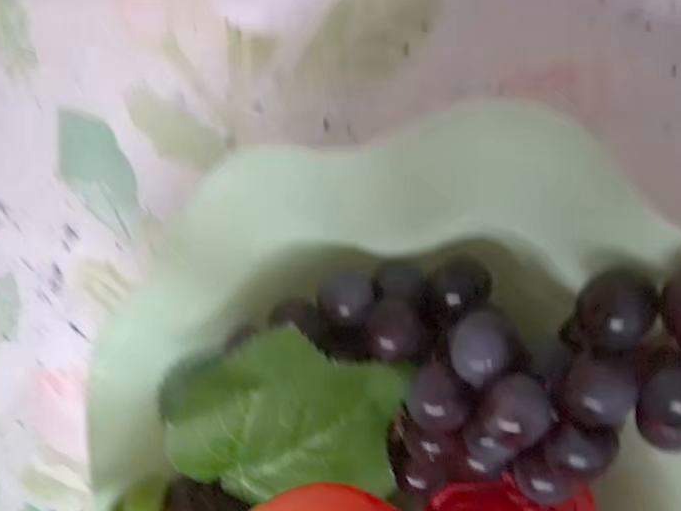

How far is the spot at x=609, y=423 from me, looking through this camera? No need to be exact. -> 17 cm.
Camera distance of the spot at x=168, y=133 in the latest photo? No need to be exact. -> 27 cm.
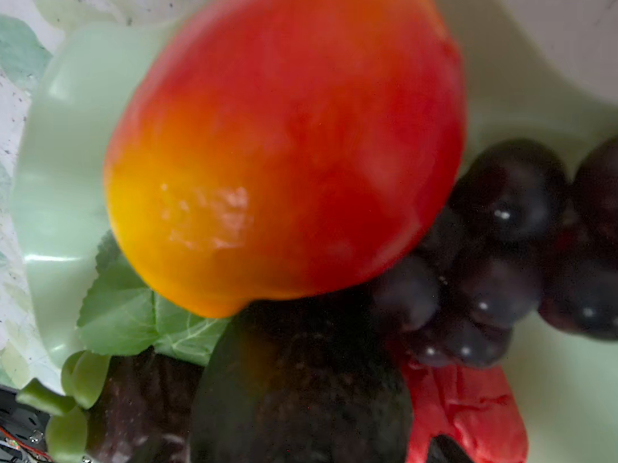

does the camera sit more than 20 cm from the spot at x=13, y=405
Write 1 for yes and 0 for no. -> 1
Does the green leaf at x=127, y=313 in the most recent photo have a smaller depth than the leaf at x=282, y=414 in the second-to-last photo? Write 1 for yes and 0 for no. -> 1
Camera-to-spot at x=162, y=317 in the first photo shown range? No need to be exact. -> 22 cm.
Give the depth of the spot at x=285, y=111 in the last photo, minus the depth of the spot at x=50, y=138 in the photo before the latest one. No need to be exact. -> -23 cm.
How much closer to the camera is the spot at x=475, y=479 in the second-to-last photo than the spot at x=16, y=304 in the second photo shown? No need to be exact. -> 5 cm.
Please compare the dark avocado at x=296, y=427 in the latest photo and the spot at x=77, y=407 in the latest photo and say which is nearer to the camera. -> The dark avocado at x=296, y=427 in the latest photo.
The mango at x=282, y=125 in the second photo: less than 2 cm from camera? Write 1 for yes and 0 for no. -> 0
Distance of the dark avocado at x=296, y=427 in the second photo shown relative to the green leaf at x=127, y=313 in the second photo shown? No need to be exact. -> 7 cm.
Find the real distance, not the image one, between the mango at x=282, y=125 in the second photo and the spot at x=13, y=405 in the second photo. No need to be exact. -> 44 cm.
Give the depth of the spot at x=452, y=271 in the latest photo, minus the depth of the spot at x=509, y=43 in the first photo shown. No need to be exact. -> -15 cm.
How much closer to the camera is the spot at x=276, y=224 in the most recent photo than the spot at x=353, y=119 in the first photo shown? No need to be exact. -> 19 cm.
